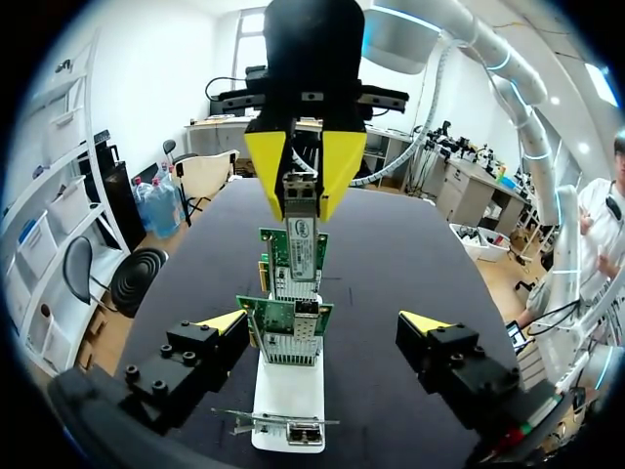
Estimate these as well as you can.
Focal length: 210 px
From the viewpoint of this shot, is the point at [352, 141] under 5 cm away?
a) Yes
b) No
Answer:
b)
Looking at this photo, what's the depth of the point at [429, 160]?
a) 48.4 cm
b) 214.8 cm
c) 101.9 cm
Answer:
b)
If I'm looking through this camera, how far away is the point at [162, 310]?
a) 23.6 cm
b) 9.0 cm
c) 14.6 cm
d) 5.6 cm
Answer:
a)
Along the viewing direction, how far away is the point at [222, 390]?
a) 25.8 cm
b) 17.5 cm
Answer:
b)
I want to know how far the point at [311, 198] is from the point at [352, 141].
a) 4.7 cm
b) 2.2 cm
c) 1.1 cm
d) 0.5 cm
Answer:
a)
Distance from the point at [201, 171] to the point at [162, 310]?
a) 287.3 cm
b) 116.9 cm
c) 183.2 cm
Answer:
b)
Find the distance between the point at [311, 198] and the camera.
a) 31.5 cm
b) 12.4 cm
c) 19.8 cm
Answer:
b)
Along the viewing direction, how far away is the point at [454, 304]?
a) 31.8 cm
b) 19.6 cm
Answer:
a)
